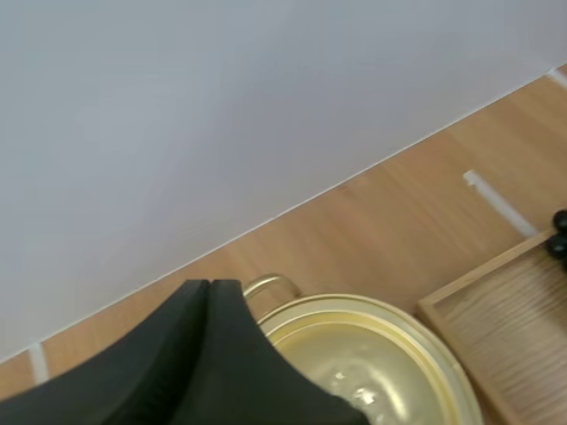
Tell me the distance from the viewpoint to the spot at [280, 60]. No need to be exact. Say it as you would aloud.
thirty-three centimetres
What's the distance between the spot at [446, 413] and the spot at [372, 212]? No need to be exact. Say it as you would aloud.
twenty-one centimetres
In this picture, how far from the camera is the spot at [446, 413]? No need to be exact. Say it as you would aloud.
thirty centimetres
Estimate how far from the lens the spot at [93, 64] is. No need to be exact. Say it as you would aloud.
twenty-six centimetres
